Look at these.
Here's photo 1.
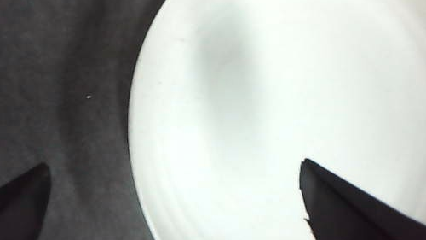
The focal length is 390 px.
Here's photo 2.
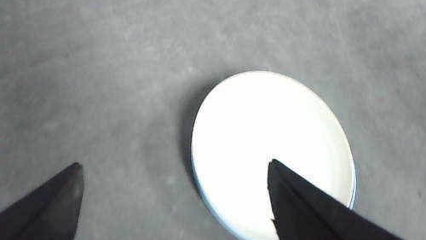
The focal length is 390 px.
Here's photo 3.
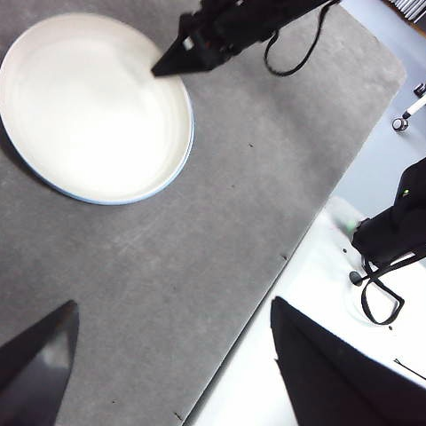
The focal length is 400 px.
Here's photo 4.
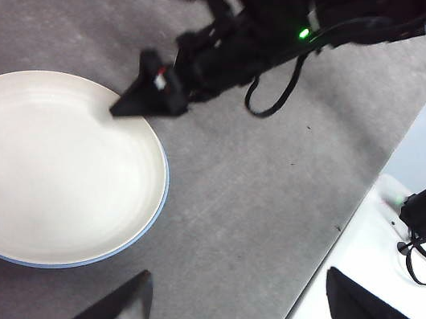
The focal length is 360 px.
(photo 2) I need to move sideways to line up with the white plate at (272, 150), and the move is 11.7 centimeters right.
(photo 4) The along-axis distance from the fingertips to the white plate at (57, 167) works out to 22.9 centimeters.
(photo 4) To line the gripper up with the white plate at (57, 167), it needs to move 17.4 centimeters left.
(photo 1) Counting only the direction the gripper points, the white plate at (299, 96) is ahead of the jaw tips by 9.5 centimeters.
